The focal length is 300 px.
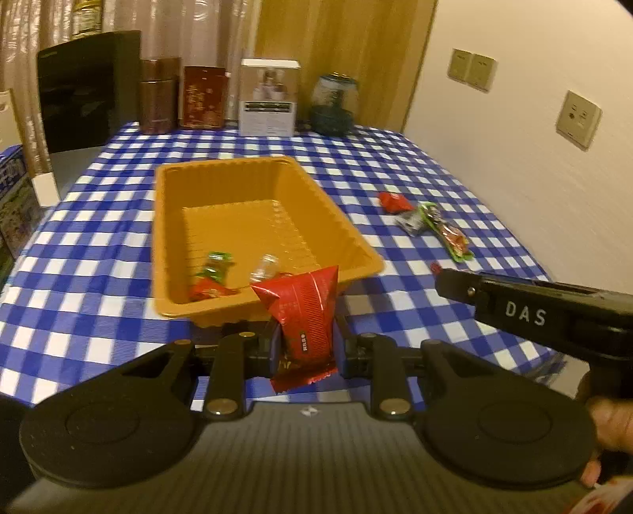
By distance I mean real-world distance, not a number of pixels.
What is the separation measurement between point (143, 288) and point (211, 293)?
0.280 feet

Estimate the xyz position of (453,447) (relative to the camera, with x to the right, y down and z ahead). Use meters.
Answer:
(0.029, 0.039, 0.043)

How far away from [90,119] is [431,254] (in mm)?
1010

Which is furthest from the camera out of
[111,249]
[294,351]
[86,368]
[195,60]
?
[195,60]

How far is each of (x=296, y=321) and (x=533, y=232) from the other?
1.858 ft

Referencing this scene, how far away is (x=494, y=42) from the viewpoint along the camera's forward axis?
1.516 ft

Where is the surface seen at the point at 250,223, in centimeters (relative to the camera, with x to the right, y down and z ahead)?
(-8.2, -3.8, 41.4)

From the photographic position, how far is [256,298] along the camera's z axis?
0.770 ft

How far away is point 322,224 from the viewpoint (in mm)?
367

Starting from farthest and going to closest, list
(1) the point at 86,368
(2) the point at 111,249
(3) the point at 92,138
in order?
1. (3) the point at 92,138
2. (2) the point at 111,249
3. (1) the point at 86,368

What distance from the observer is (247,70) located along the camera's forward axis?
572 mm

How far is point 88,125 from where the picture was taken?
0.690 m

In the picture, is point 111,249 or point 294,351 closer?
point 294,351

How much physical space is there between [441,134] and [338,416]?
842 millimetres

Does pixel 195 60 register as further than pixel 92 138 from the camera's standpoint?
Yes

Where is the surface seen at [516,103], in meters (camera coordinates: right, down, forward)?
(0.450, -0.316, 0.457)

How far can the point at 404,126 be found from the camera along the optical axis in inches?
35.28

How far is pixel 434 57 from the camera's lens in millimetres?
689

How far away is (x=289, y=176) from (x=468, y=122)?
0.514 meters

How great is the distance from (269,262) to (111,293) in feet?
0.620

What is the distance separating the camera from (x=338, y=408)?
0.199 feet

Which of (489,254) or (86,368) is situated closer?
(86,368)

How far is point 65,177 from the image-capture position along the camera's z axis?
767 millimetres
